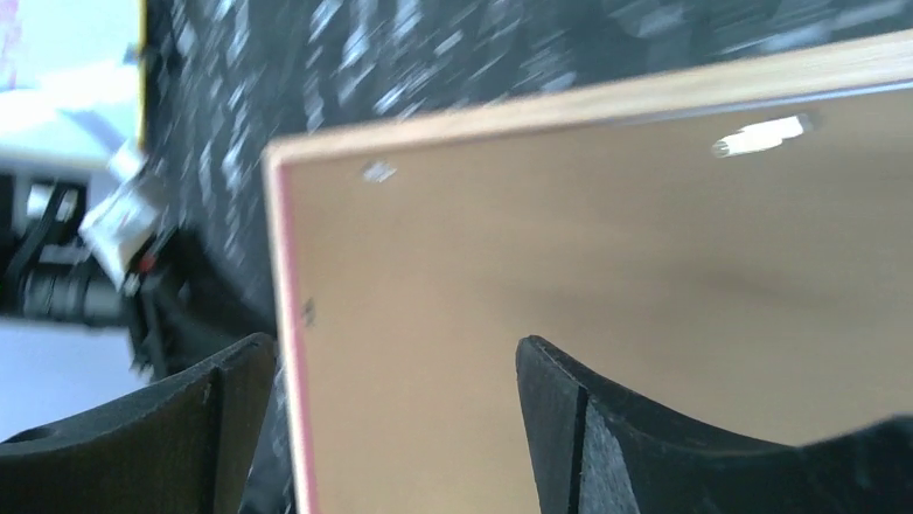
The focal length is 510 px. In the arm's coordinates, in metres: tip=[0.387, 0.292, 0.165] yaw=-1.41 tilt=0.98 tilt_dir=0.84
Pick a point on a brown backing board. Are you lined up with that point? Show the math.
Brown backing board: pixel (560, 224)
Where the gripper would land, going straight down: (599, 284)
Error right in the picture ~ -0.022 m
Error up in the picture ~ 0.029 m
Picture right, in the arm's axes = (cos(yaw), sin(yaw)) = (cos(-1.41), sin(-1.41)) = (0.160, -0.987)
Picture up, in the arm's axes = (-sin(yaw), cos(yaw)) = (0.987, 0.160)
Move = error right * picture right + error up * picture up = -0.022 * (0.160, -0.987) + 0.029 * (0.987, 0.160) = (0.025, 0.026) m
New position = tip + move = (0.387, 0.292) + (0.025, 0.026) = (0.412, 0.318) m
Length of the move = sqrt(0.025**2 + 0.026**2) = 0.036 m
Lined up (within 0.02 m)? 0.036 >= 0.02, so no
